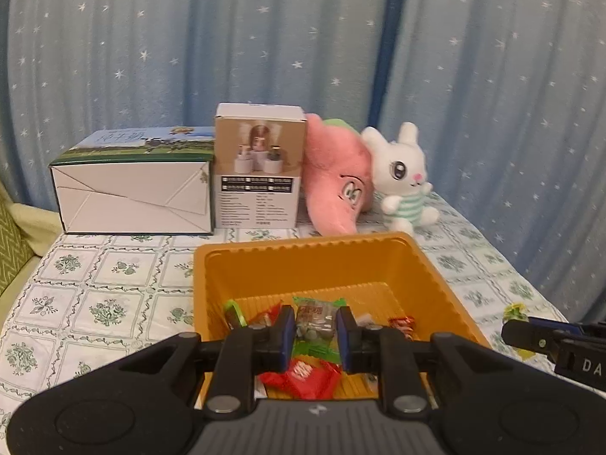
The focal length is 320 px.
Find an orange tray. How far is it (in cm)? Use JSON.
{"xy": [384, 276], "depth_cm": 42.4}
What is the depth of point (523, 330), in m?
0.176
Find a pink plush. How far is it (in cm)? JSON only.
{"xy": [336, 169], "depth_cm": 50.9}
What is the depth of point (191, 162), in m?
0.413
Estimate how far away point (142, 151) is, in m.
0.419
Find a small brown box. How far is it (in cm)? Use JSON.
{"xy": [258, 140], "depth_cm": 43.9}
